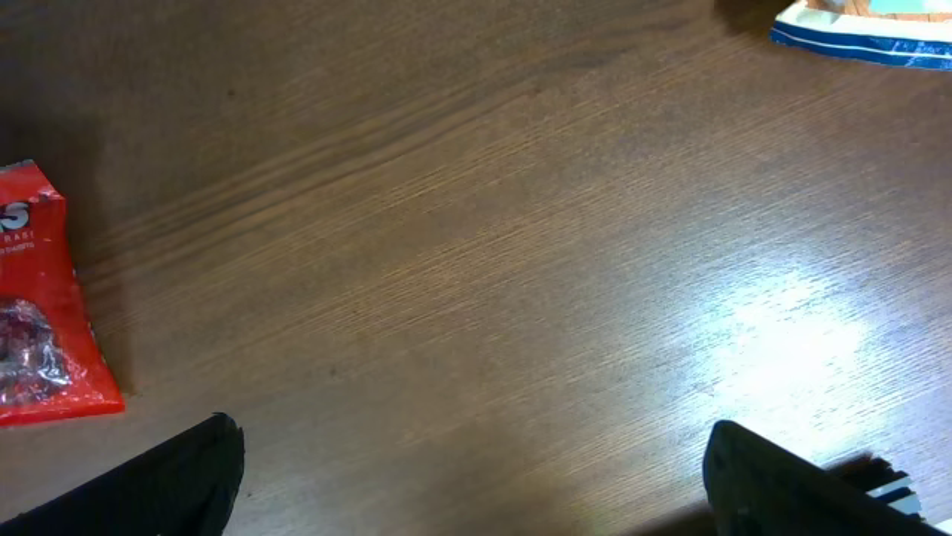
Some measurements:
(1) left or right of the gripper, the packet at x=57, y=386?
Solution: left
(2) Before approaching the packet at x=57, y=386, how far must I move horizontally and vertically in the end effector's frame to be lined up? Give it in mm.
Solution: left by 270 mm and down by 128 mm
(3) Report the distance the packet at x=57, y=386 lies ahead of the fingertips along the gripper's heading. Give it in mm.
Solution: 175 mm
